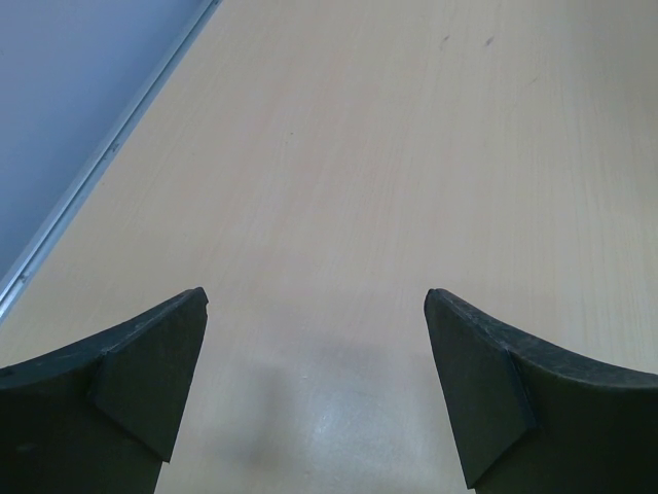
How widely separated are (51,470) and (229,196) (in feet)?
0.661

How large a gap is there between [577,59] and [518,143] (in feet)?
0.321

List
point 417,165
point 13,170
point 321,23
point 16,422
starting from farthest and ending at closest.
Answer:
point 321,23 > point 13,170 > point 417,165 > point 16,422

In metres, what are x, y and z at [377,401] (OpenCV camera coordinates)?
(0.021, 0.068, 0.183)

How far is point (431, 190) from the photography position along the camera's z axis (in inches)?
9.38

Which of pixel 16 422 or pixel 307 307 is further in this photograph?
pixel 307 307

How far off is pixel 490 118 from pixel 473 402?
21.4 centimetres

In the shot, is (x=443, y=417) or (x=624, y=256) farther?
(x=624, y=256)

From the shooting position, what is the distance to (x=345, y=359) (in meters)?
0.194

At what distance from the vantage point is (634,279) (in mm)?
198

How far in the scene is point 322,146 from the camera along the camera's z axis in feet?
0.883

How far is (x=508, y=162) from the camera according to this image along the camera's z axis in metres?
0.243

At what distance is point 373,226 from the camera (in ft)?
0.756

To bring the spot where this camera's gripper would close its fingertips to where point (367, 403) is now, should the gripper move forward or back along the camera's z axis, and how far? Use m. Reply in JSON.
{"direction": "forward", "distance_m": 0.034}

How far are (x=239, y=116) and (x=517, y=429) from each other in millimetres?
275

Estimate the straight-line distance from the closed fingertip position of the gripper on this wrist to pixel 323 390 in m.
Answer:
0.062

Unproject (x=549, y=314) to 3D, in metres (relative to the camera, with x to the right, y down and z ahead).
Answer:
(0.106, 0.030, 0.194)

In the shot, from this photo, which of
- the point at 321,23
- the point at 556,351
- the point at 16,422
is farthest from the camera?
the point at 321,23

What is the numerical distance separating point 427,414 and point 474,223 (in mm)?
105

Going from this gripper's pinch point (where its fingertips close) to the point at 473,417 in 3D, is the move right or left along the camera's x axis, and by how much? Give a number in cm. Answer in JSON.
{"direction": "right", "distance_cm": 4.3}

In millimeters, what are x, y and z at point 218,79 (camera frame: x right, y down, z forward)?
(-91, -139, 321)

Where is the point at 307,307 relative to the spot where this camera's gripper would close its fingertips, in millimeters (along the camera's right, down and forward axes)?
(-7, 12, 61)

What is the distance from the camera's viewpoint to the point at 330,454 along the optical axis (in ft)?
0.573

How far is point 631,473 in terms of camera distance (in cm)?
5.4

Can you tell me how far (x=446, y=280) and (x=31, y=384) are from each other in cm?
17.9

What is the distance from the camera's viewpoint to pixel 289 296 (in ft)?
0.704
